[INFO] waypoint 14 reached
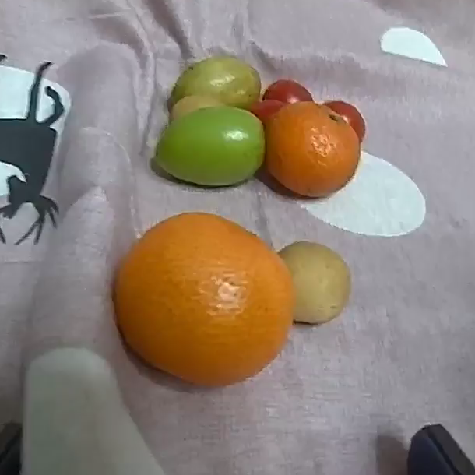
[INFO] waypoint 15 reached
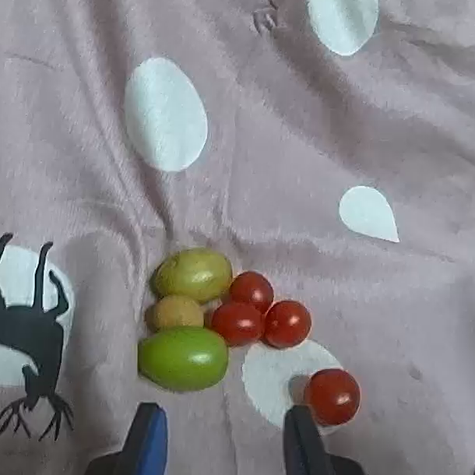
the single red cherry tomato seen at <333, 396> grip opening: 1.2 inches
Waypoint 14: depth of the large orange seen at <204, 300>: 4.1 inches
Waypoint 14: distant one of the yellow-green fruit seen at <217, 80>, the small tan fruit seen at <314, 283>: the yellow-green fruit
